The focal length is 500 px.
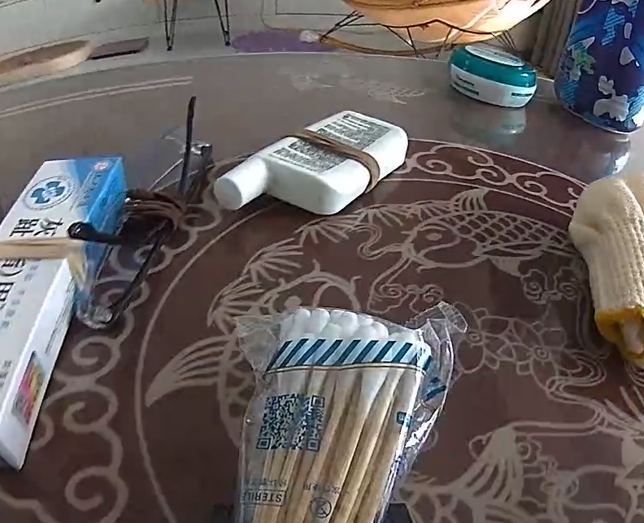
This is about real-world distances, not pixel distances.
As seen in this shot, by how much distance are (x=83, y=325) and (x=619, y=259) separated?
20.9 centimetres

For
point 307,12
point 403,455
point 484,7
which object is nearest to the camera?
point 403,455

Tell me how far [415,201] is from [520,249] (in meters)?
0.056

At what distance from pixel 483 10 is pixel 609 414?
170.9cm

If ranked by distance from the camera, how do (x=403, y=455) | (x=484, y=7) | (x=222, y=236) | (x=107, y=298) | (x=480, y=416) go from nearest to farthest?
(x=403, y=455), (x=480, y=416), (x=107, y=298), (x=222, y=236), (x=484, y=7)

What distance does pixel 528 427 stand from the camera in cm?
14.9

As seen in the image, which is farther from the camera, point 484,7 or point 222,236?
point 484,7

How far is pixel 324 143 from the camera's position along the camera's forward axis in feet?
0.799

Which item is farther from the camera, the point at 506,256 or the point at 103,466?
the point at 506,256

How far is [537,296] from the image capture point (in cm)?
20.1

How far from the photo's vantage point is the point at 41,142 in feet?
0.972

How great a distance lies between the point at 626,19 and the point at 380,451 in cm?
40.5

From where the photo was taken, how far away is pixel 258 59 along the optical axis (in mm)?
422

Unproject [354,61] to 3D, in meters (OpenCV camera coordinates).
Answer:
(0.030, -0.185, 0.432)

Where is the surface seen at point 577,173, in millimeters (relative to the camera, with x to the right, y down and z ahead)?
(169, -68, 305)

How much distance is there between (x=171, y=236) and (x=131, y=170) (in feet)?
0.238

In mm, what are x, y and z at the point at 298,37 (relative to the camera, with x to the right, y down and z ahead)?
(-100, -1110, 2286)

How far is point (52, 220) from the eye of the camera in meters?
0.179

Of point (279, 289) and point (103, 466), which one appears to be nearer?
point (103, 466)

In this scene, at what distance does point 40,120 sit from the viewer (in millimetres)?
329

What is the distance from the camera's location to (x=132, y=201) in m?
0.208

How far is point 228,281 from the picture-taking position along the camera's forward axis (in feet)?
0.629
